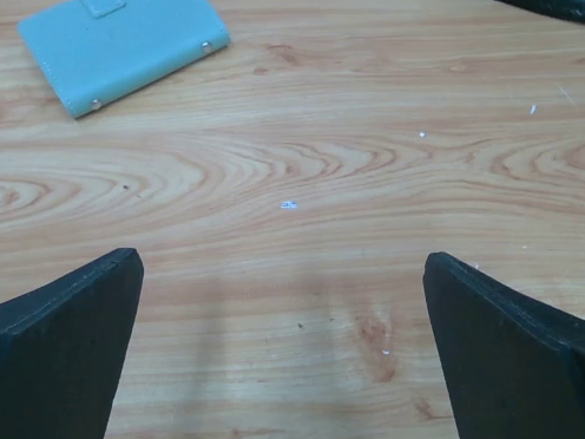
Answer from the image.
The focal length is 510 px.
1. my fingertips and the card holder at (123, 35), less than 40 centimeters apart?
Yes.
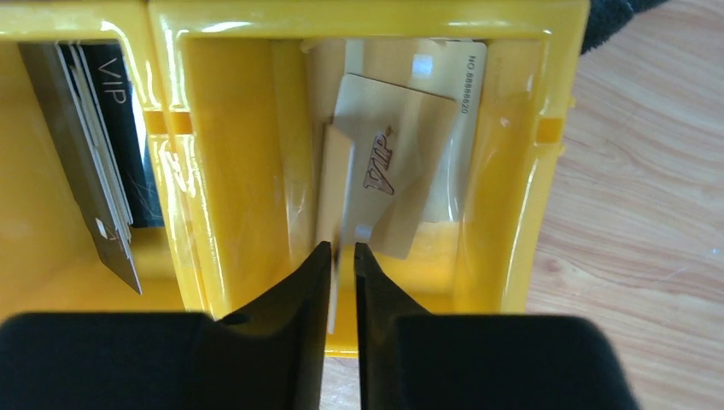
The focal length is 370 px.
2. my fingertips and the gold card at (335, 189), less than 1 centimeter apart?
No.
